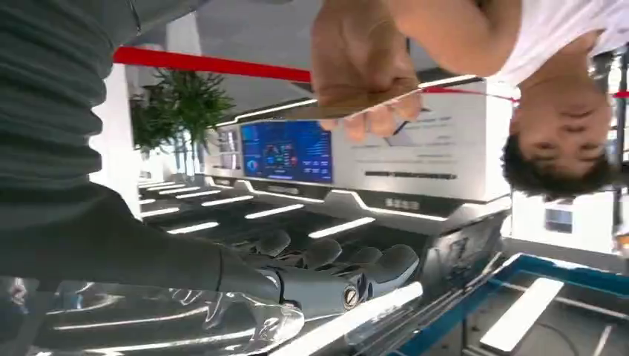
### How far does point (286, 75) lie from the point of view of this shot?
1251 millimetres

